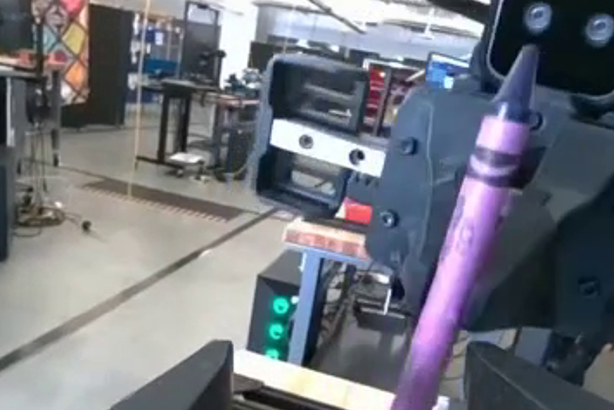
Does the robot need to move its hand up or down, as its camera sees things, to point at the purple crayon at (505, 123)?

Nudge it up.

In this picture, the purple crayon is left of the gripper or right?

Looks like right.

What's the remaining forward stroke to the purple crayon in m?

The purple crayon: 0.007 m.

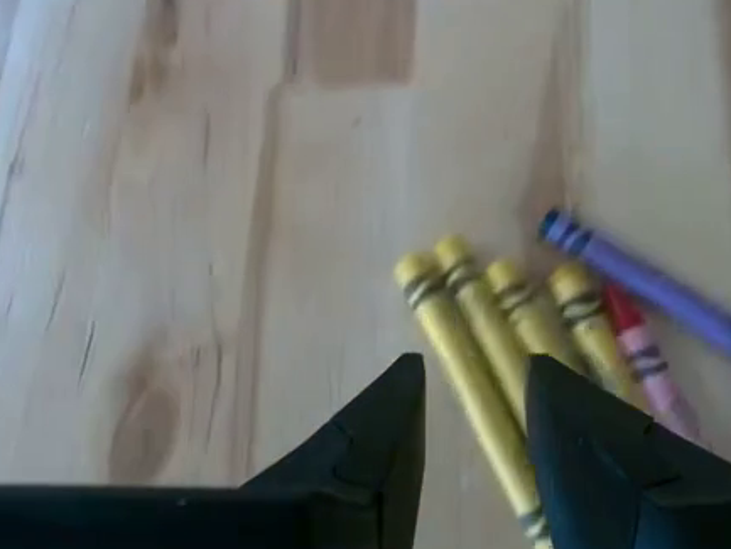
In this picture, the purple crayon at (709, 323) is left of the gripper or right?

Looks like right.

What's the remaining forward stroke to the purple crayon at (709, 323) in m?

The purple crayon at (709, 323): 0.024 m.

